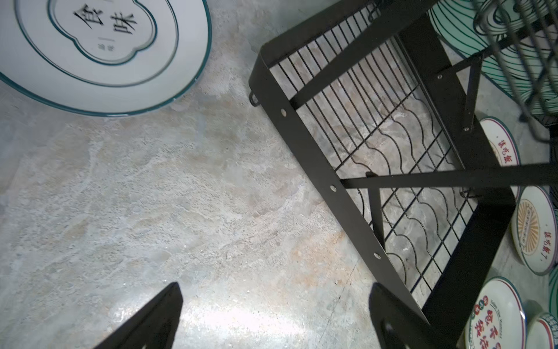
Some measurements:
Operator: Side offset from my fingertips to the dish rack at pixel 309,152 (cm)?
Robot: right 3.9 cm
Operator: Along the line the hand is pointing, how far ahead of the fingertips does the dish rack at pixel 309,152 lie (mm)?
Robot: roughly 141 mm
